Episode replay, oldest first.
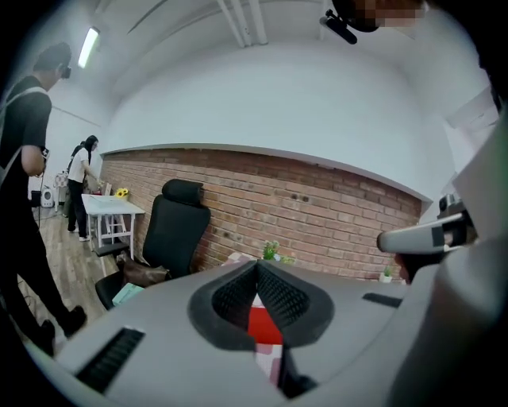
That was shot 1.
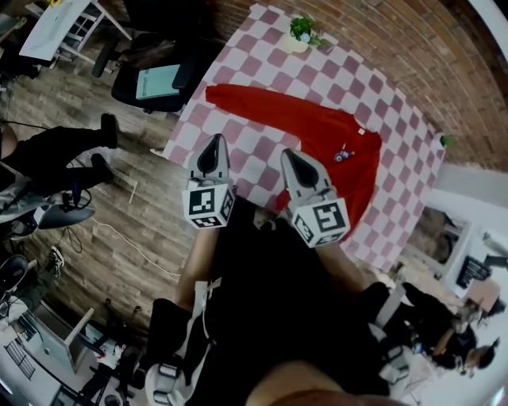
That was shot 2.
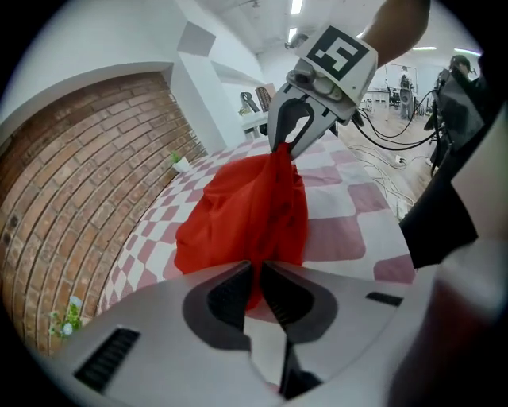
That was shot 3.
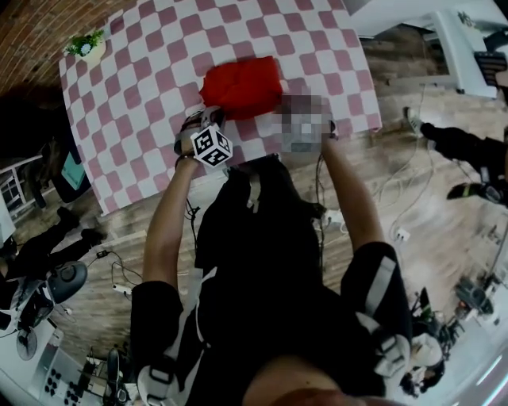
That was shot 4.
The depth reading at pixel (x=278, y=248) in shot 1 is 73.2 centimeters.
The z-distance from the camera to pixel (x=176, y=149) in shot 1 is 95.3 centimeters.
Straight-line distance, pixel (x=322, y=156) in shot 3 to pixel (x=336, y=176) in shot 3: 9.4 centimeters.
